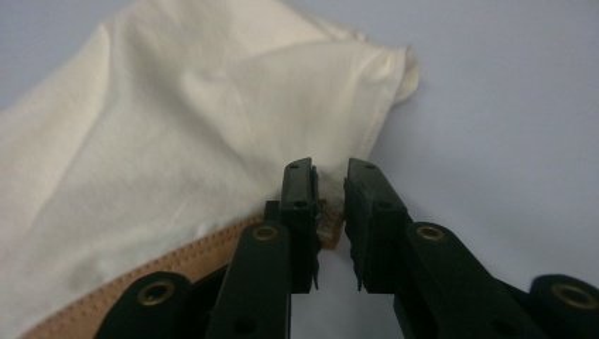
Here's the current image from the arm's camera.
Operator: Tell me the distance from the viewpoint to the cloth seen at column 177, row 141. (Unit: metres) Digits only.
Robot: 0.131
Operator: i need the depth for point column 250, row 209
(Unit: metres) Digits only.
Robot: 0.122
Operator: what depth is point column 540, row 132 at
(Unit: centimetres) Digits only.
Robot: 14.5
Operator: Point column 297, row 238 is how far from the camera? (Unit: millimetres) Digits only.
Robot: 76
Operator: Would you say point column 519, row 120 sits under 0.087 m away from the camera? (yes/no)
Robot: no
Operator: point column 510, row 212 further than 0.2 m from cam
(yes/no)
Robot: no
